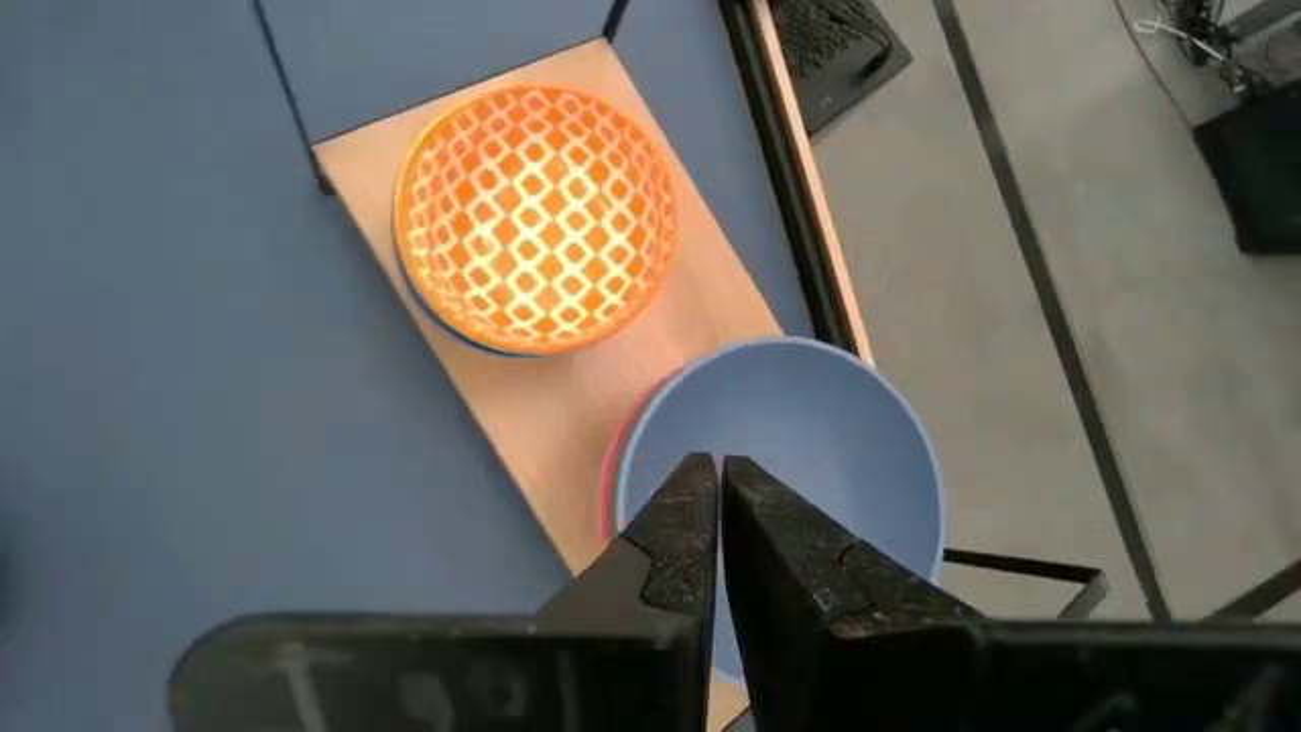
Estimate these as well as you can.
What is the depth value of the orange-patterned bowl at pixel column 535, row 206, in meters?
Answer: Roughly 0.294 m from the viewpoint.
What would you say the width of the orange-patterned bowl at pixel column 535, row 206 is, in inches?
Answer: 4.8 in, roughly.
